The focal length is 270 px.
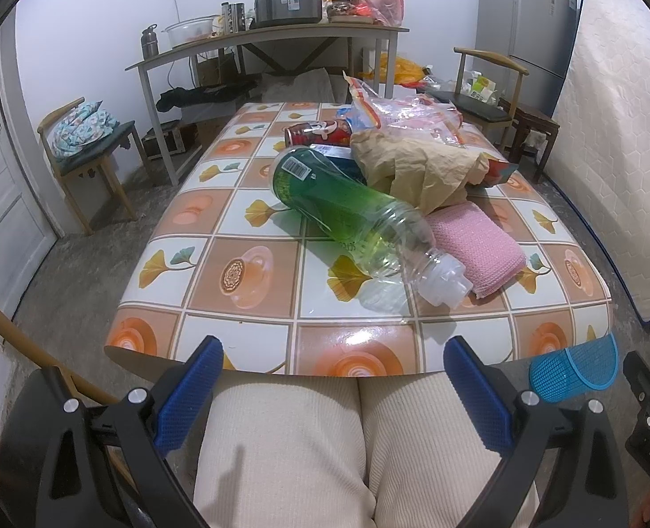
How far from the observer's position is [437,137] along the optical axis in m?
0.25

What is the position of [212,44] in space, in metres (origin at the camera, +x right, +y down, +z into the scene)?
(-0.458, -0.881, 0.760)

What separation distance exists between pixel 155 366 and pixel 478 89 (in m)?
2.23

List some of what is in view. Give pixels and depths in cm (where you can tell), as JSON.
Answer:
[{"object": "blue mesh bin", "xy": [574, 372]}, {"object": "crumpled brown paper bag", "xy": [419, 166], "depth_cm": 22.5}, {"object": "empty green plastic bottle", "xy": [352, 215], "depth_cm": 21.1}, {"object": "patterned table", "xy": [250, 250], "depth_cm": 26.9}, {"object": "red can", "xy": [317, 133], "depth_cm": 33.9}, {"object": "folded pink cloth", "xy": [477, 244], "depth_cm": 22.4}]

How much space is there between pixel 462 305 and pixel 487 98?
1.91 metres

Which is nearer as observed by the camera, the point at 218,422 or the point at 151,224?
the point at 218,422

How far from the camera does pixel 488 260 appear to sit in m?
0.21

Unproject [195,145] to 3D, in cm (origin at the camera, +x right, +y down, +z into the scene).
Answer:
(-90.2, -81.5, 161.1)

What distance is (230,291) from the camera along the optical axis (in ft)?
0.76

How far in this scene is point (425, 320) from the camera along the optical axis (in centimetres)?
21.0

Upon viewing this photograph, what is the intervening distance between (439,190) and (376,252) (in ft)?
0.30

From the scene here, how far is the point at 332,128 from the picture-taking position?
0.34 m

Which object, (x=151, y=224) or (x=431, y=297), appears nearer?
(x=431, y=297)

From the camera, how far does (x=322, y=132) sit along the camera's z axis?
340 mm

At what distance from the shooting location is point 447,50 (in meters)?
1.56

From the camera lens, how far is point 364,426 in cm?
20.4

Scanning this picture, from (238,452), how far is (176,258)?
19.6 centimetres
